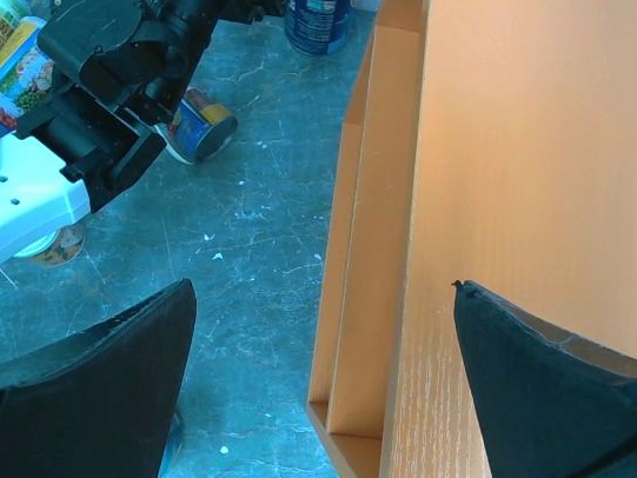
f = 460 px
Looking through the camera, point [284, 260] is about 52.1 centimeters away.
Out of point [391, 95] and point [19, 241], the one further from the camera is point [391, 95].
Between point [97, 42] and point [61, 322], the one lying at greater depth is point [61, 322].
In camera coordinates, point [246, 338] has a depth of 49.8 centimeters.
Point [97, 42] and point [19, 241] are 14.4 centimeters apart.
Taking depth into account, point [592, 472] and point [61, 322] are 51.9 centimeters apart.
